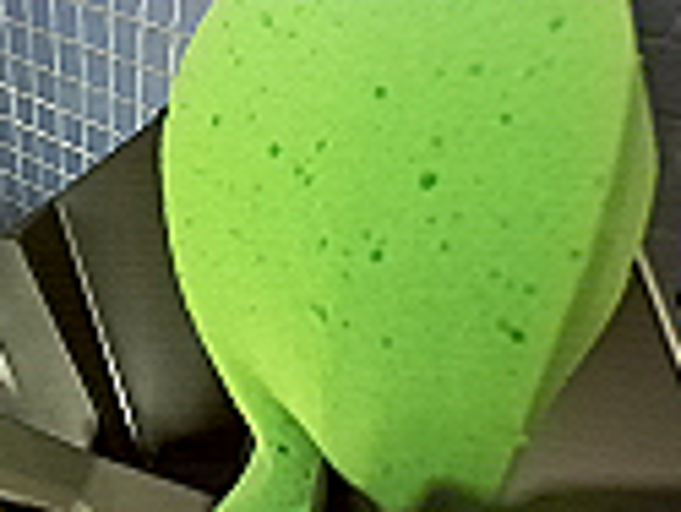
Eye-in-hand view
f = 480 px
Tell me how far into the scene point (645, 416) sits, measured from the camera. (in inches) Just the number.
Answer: 8.4
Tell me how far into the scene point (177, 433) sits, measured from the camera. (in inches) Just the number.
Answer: 15.9
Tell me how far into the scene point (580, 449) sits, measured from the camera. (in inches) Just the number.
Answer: 8.7
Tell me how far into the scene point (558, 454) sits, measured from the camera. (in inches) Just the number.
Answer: 8.8
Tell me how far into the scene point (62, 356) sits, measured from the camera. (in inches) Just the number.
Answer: 15.9
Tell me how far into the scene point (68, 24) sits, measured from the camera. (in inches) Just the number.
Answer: 24.1
